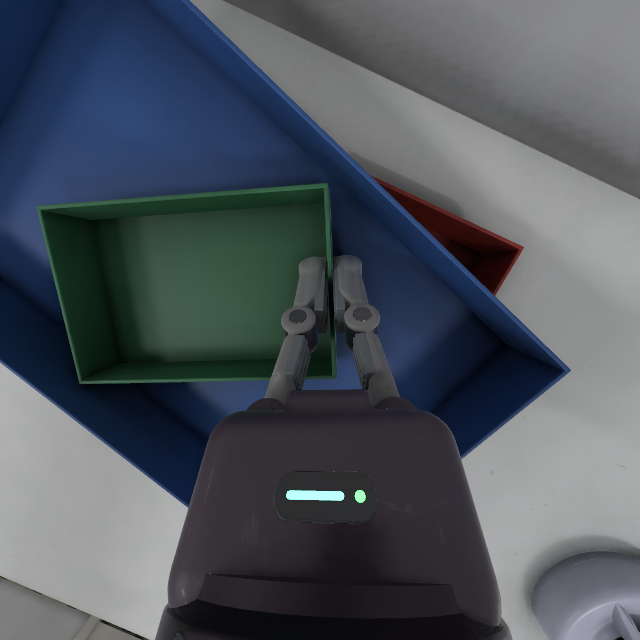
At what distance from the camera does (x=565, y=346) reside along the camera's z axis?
0.594 feet

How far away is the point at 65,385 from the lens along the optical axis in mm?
133

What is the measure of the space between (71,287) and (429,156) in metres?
0.21

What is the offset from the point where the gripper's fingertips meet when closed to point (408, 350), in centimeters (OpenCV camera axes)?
(4.4, 3.3, 2.6)

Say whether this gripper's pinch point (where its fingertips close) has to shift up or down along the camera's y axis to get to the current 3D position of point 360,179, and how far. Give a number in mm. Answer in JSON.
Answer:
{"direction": "up", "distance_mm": 38}

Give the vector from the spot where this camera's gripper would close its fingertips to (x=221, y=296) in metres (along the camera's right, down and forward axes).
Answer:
(-0.059, 0.003, 0.025)

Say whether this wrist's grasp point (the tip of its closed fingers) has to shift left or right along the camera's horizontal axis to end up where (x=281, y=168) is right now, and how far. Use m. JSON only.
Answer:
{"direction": "left", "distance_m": 0.024}

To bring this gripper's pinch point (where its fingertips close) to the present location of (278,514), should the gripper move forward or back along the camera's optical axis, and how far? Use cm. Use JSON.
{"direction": "back", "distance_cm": 7.2}

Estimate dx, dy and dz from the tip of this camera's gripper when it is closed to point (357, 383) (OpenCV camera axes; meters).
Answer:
(0.017, 0.053, 0.032)

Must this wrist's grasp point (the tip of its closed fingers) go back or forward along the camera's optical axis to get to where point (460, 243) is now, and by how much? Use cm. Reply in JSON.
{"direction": "forward", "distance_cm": 5.1}

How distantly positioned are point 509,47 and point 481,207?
0.243 feet

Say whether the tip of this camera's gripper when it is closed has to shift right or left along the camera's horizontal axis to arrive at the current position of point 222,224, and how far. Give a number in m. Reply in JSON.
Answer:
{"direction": "left", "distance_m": 0.056}

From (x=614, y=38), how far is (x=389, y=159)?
3.87 inches

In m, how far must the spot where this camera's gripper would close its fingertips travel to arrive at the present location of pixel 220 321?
0.07

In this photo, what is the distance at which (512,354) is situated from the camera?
133 millimetres

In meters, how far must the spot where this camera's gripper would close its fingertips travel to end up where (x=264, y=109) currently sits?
0.09

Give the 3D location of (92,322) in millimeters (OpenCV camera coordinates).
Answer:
(-120, 1, 138)

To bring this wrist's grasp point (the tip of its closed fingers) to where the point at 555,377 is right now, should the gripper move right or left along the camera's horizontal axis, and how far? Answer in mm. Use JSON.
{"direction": "right", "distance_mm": 91}

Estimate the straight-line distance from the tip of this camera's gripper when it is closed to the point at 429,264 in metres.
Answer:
0.05

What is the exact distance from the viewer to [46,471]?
23.4 centimetres
